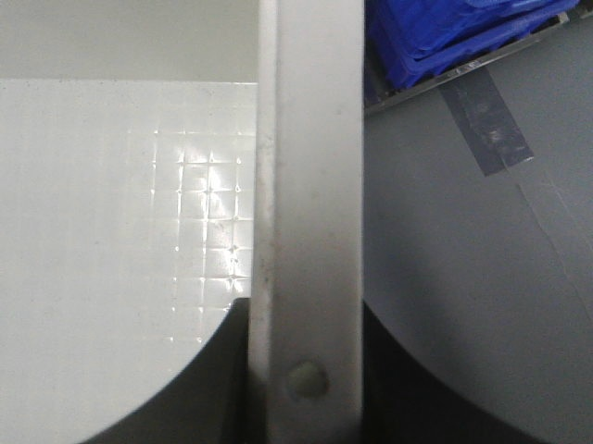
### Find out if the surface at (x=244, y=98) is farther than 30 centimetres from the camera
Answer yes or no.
Yes

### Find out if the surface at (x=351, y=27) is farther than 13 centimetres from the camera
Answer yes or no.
No

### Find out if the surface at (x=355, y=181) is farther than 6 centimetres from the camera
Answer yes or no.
Yes

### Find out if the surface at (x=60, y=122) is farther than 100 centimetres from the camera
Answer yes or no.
No

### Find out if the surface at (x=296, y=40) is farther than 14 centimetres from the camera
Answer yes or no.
No

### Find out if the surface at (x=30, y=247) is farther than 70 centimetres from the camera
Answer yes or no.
No

